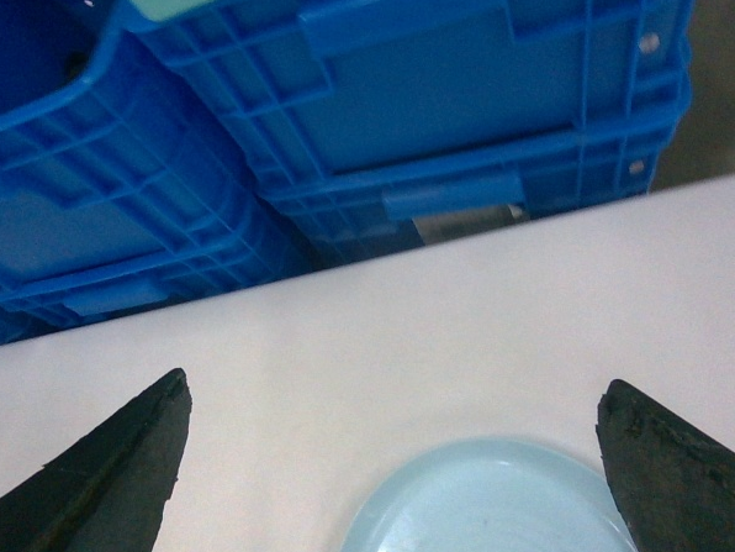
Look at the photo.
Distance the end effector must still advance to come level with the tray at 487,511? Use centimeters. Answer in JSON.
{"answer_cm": 10.1}

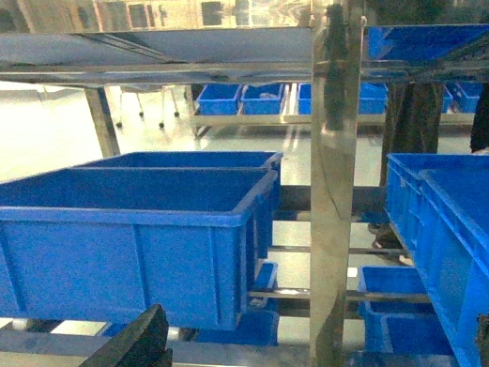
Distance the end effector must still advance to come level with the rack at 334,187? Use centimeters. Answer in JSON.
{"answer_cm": 23.8}

